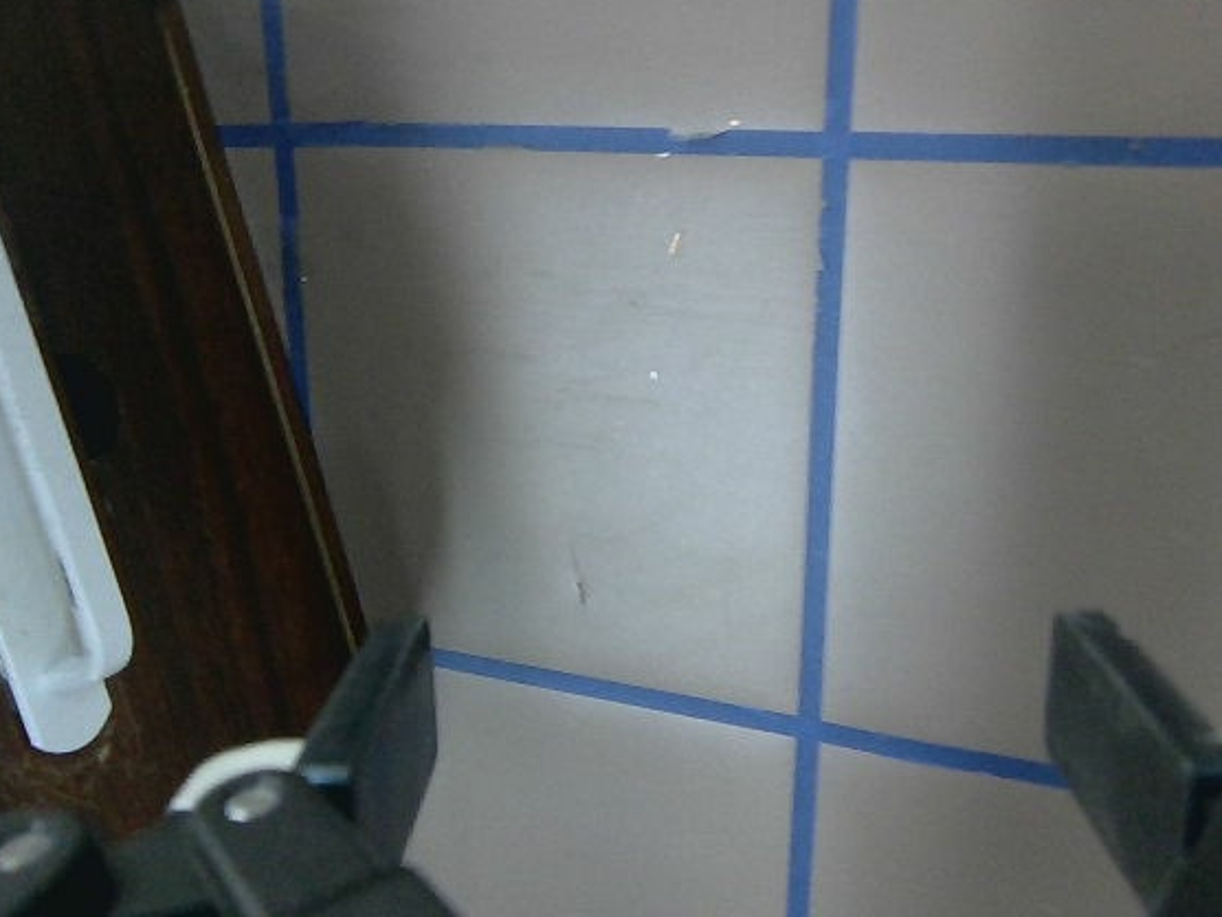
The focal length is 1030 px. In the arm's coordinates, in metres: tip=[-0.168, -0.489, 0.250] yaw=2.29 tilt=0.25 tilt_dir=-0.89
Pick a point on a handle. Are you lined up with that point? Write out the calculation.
Handle: pixel (18, 509)
Going straight down, the gripper lands at: (866, 365)
Gap right in the image ≈ -0.245 m
Gap up in the image ≈ -0.028 m
Image right, in the arm's axes = (cos(yaw), sin(yaw)) = (cos(2.29), sin(2.29)) = (-0.659, 0.752)
Image up, in the arm's axes = (-sin(yaw), cos(yaw)) = (-0.752, -0.659)
Move = gap right × image right + gap up × image up = -0.245 × (-0.659, 0.752) + (-0.028) × (-0.752, -0.659) = (0.183, -0.166) m
Goal = tip + move = (-0.168, -0.489) + (0.183, -0.166) = (0.015, -0.655) m
Distance to move = √(0.183² + (-0.166)²) = 0.247 m
Lined up (within 0.02 m)? 0.247 ≥ 0.02, so no
